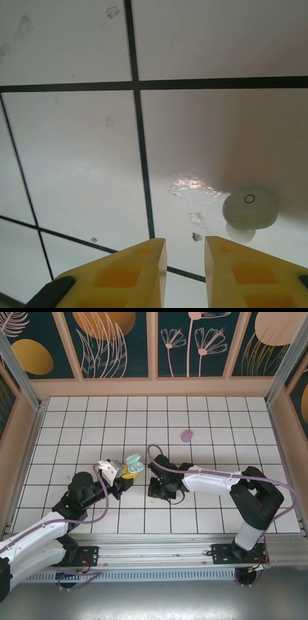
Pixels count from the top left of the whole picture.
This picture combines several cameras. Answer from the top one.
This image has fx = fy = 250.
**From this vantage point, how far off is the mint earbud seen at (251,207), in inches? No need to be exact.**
4 in

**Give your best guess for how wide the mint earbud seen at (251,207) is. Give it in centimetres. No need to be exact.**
2 cm

